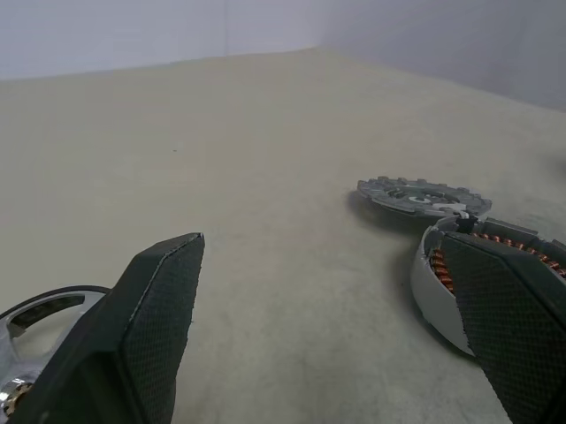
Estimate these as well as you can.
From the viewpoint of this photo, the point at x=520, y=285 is 6.7 cm away.
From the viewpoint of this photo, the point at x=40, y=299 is 13.7 cm away.
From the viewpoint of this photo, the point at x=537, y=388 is 6.3 cm away.
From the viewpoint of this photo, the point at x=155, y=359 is 6.6 cm away.
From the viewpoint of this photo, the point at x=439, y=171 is 30.4 cm away.
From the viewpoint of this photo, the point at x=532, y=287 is 6.5 cm away.
